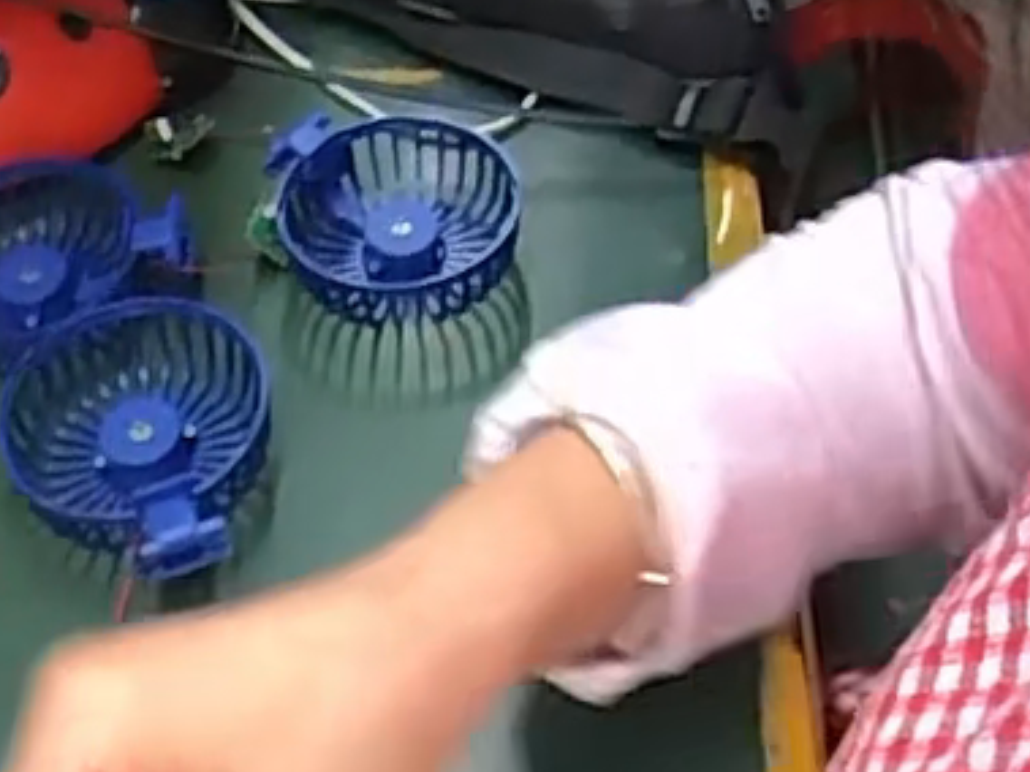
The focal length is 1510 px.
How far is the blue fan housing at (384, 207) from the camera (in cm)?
57.2
